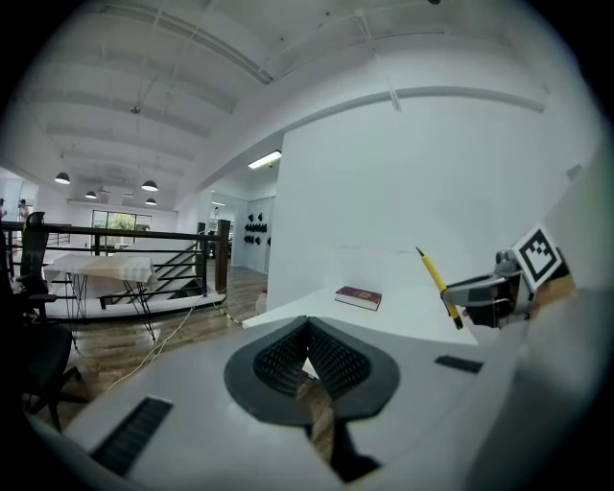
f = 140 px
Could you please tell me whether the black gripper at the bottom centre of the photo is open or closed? The gripper looks closed, with the tips of its two fingers together.
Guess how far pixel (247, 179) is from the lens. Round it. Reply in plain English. The camera is 470cm from pixel (247, 179).
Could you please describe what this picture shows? A wide-angle view from a gripper shows a white work surface with a dark red book, another gripper on the right holding a yellow and black pen-like object, and a bright room with a railing, a table and chairs on the left.
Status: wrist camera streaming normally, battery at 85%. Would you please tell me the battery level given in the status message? The battery level is 85%.
